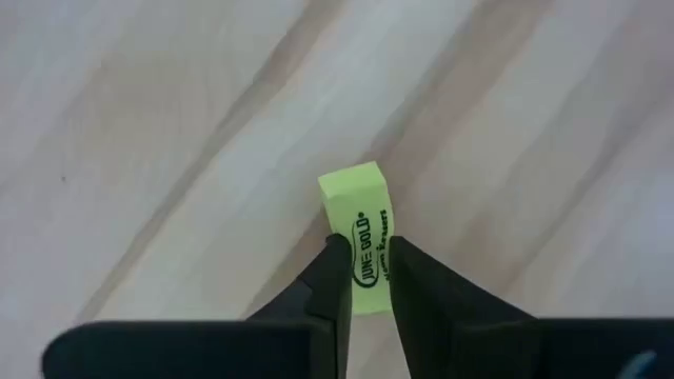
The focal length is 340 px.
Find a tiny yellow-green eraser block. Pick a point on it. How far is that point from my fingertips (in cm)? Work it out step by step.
Where the fingertips would meet: at (371, 252), depth ≈ 11.0 cm
Tiny yellow-green eraser block: at (358, 237), depth ≈ 10.3 cm
Ahead = object depth - fingertip depth = 10.3 - 11.0 = -0.7 cm
Right of the fingertips ≈ -0.4 cm
Down from the fingertips ≈ -0.6 cm
Total distance = √(ahead² + right² + down²) = √((-0.7)² + (-0.4)² + (-0.6)²) = 1.0 cm
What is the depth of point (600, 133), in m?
0.119
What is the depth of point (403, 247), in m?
0.094
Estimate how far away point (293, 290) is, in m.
0.070
